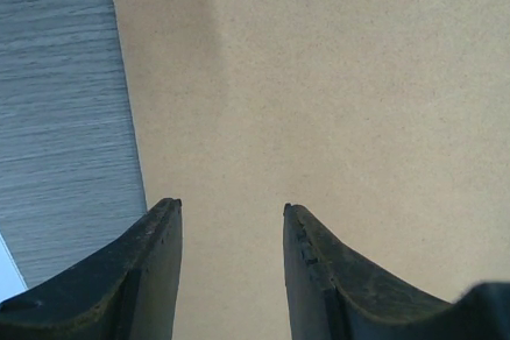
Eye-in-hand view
1. How much more must the gripper move forward for its fingers to be level with the brown backing board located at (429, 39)? Give it in millimeters.
Looks like 83 millimeters.
2. How far is the brown backing board displaced sideways from the gripper fingers? Give it in millimeters.
About 80 millimeters right.
